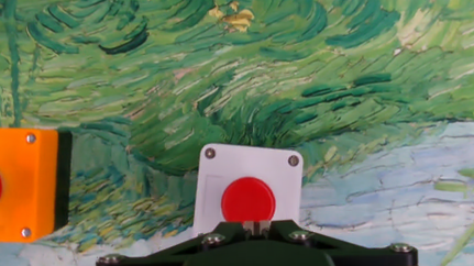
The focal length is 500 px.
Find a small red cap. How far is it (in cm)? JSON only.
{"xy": [247, 197], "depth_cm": 31.4}
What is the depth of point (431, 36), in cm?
42.0
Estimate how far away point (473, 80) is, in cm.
41.9
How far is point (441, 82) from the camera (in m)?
0.42
